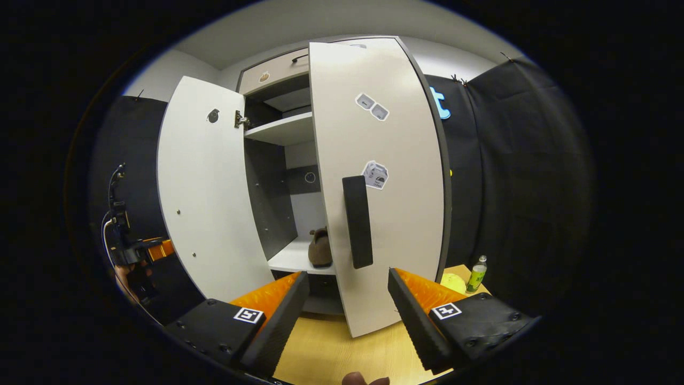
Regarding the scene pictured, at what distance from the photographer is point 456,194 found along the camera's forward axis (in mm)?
909

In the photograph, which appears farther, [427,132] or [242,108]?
[242,108]

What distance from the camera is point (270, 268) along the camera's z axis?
447 mm

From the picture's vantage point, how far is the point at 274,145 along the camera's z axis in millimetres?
584

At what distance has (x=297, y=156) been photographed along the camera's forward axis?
678 mm

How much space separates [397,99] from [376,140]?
0.408 feet

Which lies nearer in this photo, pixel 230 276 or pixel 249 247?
pixel 230 276

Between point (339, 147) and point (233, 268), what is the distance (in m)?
0.38

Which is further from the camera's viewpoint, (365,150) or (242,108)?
(242,108)

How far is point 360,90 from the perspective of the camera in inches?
10.74

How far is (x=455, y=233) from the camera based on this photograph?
942 mm

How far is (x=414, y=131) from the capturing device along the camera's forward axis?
0.30 meters

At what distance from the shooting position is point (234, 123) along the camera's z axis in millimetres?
343

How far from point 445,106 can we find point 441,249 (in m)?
1.05

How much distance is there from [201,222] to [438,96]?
1359 millimetres

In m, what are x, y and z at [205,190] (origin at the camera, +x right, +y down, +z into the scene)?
(-0.281, -0.015, 0.267)

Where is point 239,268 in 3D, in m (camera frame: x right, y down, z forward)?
(-0.251, 0.197, 0.327)

